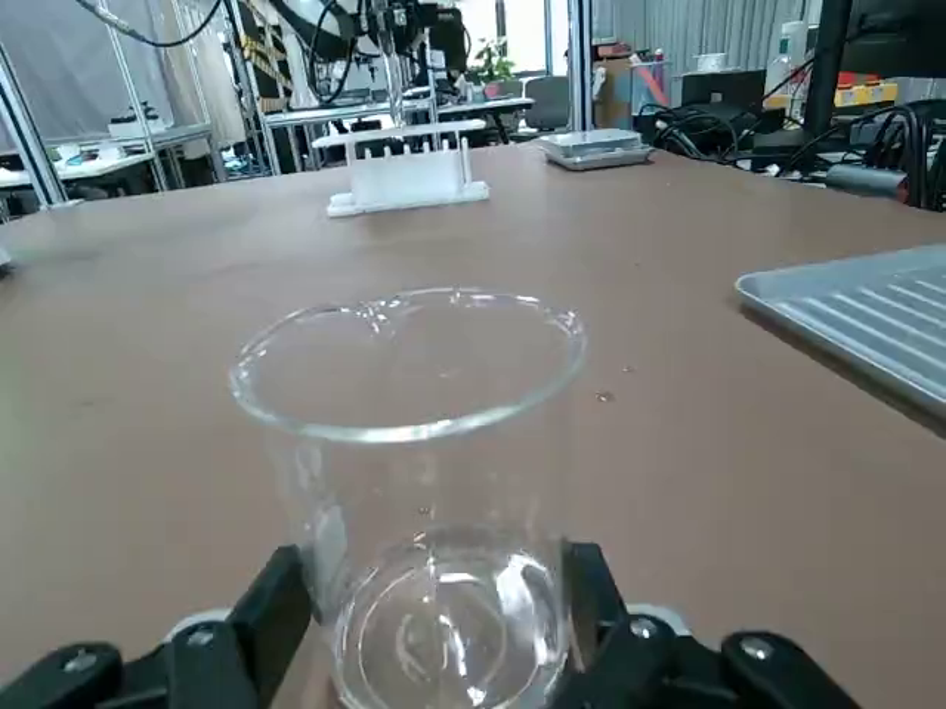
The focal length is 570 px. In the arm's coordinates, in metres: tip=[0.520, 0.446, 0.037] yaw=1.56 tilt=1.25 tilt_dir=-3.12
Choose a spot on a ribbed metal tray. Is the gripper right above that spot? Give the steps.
Ribbed metal tray: at (868, 309)
Where the gripper would land: (443, 557)
Error right in the picture ≈ 0.243 m
Error up in the picture ≈ 0.202 m
Picture right, in the arm's axes = (cos(yaw), sin(yaw)) = (cos(1.56), sin(1.56)) = (0.011, 1.000)
Picture up, in the arm's axes = (-sin(yaw), cos(yaw)) = (-1.000, 0.011)
Move = error right · picture right + error up · picture up = 0.243 · (0.011, 1.000) + 0.202 · (-1.000, 0.011) = (-0.199, 0.245) m
Target = tip + move = (0.520, 0.446) + (-0.199, 0.245) = (0.321, 0.691) m
Length of the move = √((-0.199)² + 0.245²) = 0.316 m
Lined up (within 0.02 m)? 0.316 ≥ 0.02, so no
